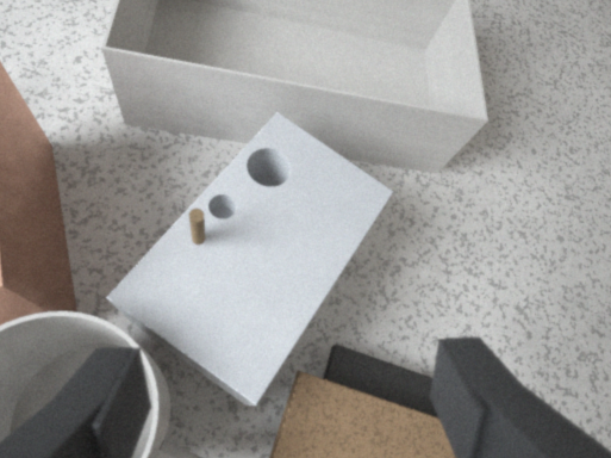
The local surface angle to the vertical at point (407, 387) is 90°.
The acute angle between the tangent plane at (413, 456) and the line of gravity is 82°.
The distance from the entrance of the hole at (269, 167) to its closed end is 0.030 m.
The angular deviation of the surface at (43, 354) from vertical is 2°.
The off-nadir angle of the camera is 26°.
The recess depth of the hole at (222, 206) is 0.014 m.
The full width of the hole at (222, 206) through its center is 0.014 m.
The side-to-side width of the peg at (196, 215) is 0.006 m.
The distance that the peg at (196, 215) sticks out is 0.028 m.
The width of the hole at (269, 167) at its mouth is 0.024 m.
